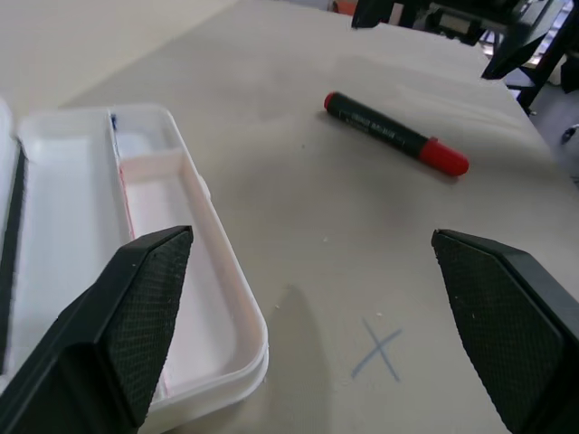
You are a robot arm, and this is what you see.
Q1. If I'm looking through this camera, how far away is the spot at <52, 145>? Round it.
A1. 23 centimetres

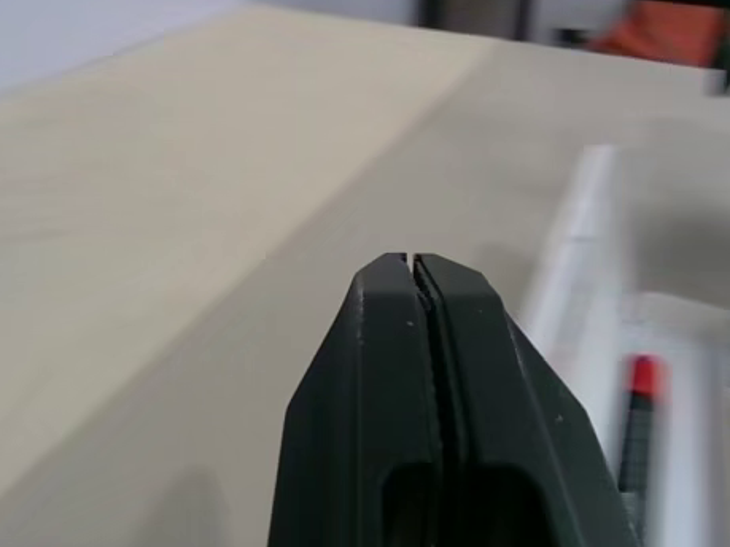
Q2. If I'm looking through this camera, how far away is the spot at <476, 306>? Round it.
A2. 7 centimetres

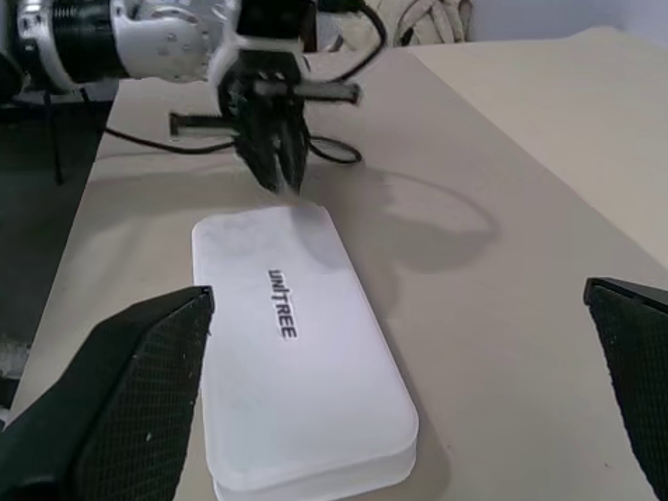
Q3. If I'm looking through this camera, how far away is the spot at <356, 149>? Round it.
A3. 48 centimetres

